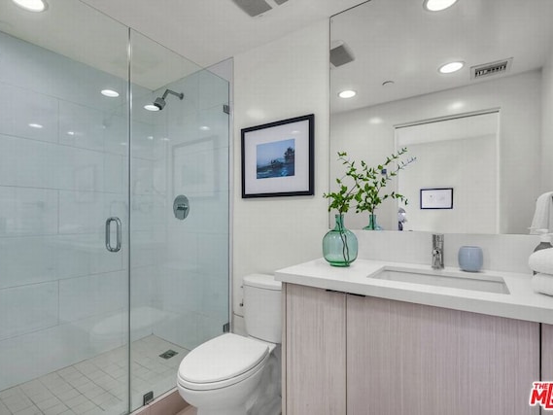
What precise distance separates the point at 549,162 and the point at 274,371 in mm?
1701

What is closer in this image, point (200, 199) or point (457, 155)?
point (457, 155)

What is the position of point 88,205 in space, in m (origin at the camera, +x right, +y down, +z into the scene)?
(-1.21, -0.01, 1.79)

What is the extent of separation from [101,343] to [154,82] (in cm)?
180

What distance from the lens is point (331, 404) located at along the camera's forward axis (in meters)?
1.17

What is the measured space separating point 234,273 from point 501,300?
1.65 m

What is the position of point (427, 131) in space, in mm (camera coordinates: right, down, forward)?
(779, -393, 1510)

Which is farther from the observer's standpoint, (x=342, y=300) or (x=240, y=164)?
(x=240, y=164)

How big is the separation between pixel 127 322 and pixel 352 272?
1512 millimetres

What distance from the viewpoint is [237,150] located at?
217cm

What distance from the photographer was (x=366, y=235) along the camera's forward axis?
166 centimetres

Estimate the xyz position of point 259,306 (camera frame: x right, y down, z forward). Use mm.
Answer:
(-106, 583, 1669)

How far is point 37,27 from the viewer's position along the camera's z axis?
1.57 meters

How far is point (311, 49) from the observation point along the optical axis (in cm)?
179

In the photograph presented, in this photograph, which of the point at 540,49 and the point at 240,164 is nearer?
the point at 540,49

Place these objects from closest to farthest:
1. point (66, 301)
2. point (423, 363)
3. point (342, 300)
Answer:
point (423, 363)
point (342, 300)
point (66, 301)

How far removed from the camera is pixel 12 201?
1528mm

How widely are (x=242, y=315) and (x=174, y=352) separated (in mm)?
538

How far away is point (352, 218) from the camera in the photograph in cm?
170

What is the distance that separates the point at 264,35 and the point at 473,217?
5.42 ft

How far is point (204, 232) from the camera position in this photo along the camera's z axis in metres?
2.19

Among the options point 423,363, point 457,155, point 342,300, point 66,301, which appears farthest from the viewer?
point 66,301

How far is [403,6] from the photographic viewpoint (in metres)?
1.50
